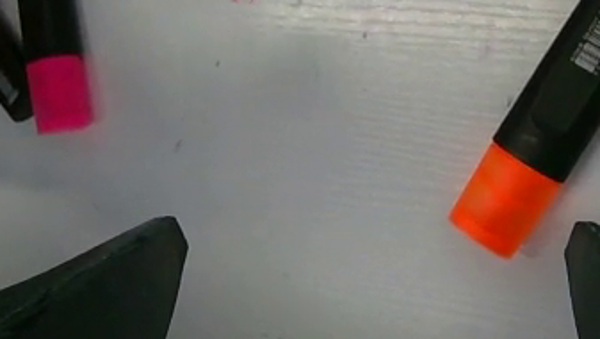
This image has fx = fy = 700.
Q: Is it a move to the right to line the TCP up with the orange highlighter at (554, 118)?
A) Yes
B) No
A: A)
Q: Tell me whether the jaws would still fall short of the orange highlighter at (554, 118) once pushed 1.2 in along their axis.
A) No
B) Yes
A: B)
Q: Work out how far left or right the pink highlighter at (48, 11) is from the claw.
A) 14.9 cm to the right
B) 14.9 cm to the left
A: B)
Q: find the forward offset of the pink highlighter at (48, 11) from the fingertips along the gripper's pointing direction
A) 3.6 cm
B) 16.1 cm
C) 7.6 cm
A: B)
